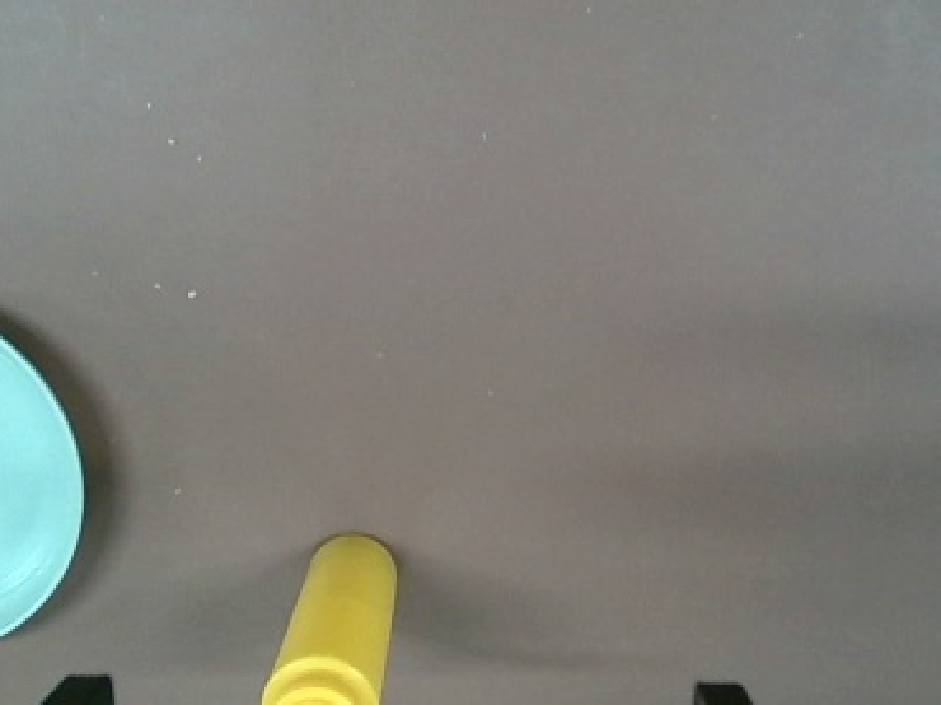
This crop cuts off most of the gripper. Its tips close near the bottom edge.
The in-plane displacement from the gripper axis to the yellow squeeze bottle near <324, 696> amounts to 4.6 cm left and 9.6 cm down.
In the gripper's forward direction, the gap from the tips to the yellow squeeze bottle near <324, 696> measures 19.8 cm.
